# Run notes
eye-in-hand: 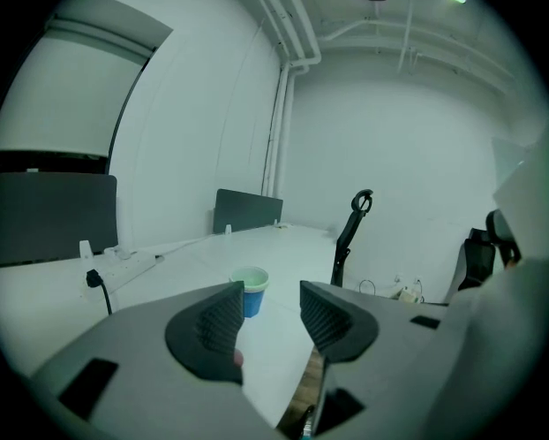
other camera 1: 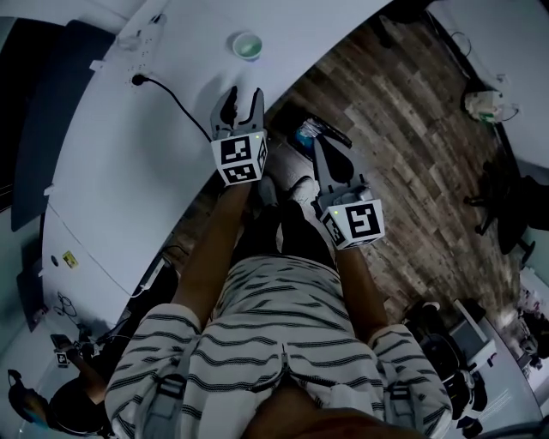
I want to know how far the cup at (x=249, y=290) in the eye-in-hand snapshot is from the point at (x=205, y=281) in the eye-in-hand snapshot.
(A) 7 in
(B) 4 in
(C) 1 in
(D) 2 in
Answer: A
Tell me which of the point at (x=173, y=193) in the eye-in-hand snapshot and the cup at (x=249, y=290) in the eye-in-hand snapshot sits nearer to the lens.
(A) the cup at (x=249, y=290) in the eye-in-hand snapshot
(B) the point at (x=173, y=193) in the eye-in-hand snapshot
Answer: A
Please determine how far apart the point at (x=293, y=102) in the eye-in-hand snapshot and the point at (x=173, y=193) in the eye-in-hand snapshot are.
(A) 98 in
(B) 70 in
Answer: B
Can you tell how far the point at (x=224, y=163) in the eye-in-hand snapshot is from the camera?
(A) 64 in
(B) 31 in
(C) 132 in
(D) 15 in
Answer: B
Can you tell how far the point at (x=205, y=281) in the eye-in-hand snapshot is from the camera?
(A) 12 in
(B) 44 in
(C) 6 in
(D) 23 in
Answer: A
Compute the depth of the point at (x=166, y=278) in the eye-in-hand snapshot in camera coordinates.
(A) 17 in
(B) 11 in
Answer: B
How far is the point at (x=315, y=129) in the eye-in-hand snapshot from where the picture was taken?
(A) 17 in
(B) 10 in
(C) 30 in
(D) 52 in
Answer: D
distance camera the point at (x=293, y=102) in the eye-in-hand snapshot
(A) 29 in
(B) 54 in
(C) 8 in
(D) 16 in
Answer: B
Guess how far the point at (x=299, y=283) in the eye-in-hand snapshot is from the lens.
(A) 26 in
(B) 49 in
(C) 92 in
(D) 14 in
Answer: D
